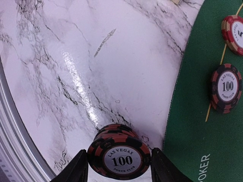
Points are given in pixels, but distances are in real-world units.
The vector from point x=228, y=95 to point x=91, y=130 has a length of 12.7 centimeters.
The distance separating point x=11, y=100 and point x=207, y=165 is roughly 23.1 centimeters.
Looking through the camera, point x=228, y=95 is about 8.6 centimeters away.
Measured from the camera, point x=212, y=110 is 9.6 centimeters away.
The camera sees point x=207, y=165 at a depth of 10.1 centimeters.
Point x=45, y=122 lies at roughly 11.4 centimeters from the camera.
